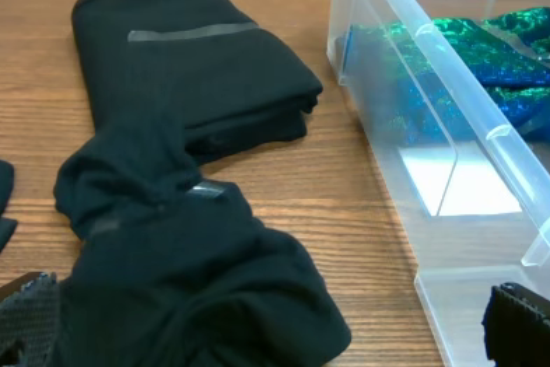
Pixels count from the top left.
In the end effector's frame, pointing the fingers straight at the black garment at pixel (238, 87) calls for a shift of 1.0 inches left and 1.4 inches down.
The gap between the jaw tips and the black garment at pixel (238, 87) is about 9.4 inches.
